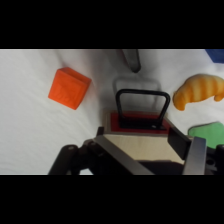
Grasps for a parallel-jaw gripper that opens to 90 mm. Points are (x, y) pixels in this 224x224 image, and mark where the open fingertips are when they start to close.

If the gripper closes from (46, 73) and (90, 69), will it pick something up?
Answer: No

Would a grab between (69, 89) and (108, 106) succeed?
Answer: No

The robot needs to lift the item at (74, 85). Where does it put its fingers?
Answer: [[56, 68], [84, 106]]

